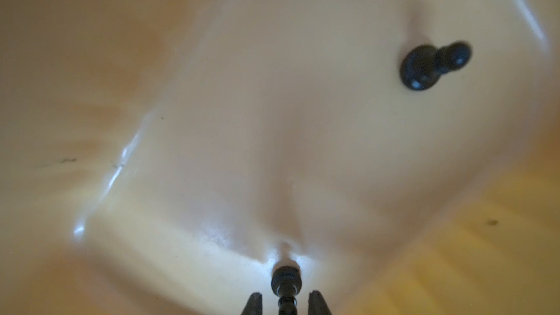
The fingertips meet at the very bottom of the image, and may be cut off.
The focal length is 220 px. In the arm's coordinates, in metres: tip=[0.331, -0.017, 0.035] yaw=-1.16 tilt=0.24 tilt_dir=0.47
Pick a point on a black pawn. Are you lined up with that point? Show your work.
Black pawn: pixel (286, 280)
Spot straight below the gripper: (285, 294)
Offset right in the image ≈ 0.001 m
Offset up in the image ≈ 0.002 m
Image right, in the arm's axes = (cos(yaw), sin(yaw)) = (cos(-1.16), sin(-1.16)) = (0.399, -0.917)
Image up, in the arm's axes = (-sin(yaw), cos(yaw)) = (0.917, 0.399)
Move = offset right * image right + offset up * image up = 0.001 * (0.399, -0.917) + 0.002 * (0.917, 0.399) = (0.002, 0.000) m
Target = tip + move = (0.331, -0.017) + (0.002, 0.000) = (0.333, -0.017) m
Distance to move = sqrt(0.002^2 + 0.000^2) = 0.002 m
Lined up (within 0.02 m)? 0.002 < 0.02, so yes
